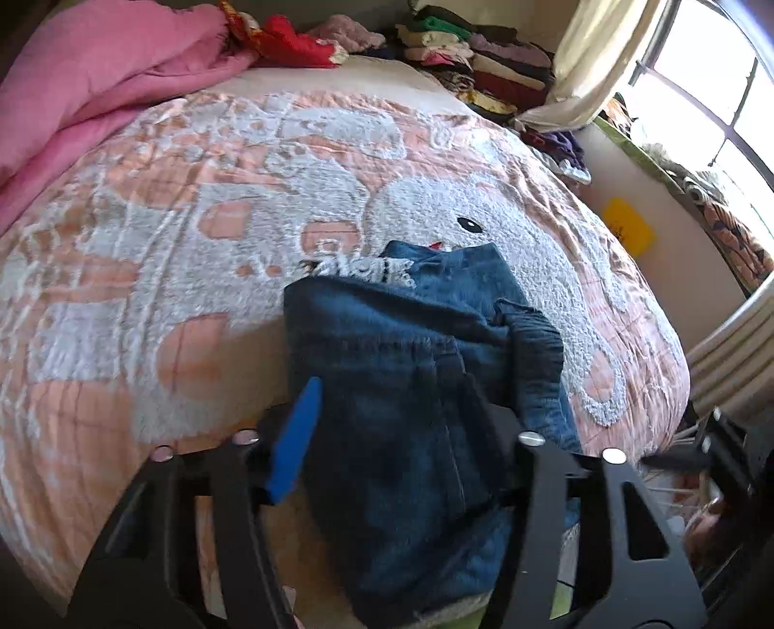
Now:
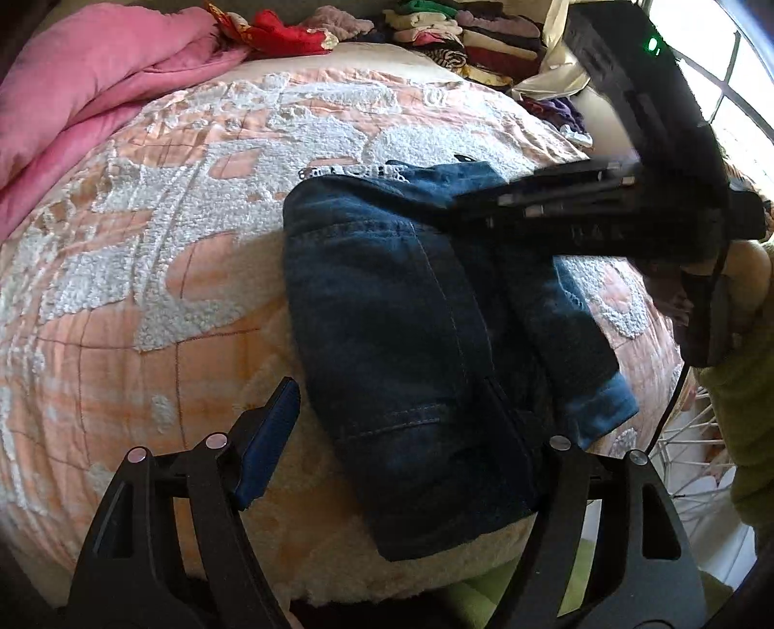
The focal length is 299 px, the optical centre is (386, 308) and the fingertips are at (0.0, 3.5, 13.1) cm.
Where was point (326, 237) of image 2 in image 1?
[335, 358]
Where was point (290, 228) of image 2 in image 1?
[294, 334]
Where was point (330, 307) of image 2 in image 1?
[335, 438]
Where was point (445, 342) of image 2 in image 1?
[444, 476]
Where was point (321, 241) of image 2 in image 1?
[329, 361]
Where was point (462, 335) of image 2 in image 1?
[462, 470]
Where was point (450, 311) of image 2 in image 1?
[451, 445]
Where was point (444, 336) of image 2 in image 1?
[443, 470]
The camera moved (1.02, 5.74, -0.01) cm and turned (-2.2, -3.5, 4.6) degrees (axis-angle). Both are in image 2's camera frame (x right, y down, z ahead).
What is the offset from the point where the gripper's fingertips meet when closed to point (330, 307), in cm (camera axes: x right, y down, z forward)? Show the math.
In image 1: (335, 438)
Lens distortion: too large to triangulate
Depth by eye ≈ 12.2 cm
Right of the camera = (x - centre x) * depth / focal length = (330 - 386) * 12.2 / 299 = -2.3 cm
Down from the camera = (y - centre y) * depth / focal length = (307 - 308) * 12.2 / 299 = 0.0 cm
Offset = (right, down, depth) - fingertips = (-2.3, 0.0, 12.2) - (0.0, 3.5, 13.1) = (-2.3, -3.5, -0.9) cm
Is that point where the fingertips would close? no
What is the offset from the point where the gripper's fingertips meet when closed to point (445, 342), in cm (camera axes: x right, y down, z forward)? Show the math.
In image 1: (444, 476)
Lens distortion: too large to triangulate
Depth by eye ≈ 11.5 cm
Right of the camera = (x - centre x) * depth / focal length = (445 - 386) * 11.5 / 299 = 2.3 cm
Down from the camera = (y - centre y) * depth / focal length = (342 - 308) * 11.5 / 299 = 1.3 cm
Offset = (right, down, depth) - fingertips = (2.3, 1.3, 11.5) - (0.0, 3.5, 13.1) = (2.3, -2.2, -1.6) cm
Is that point where the fingertips would close? no
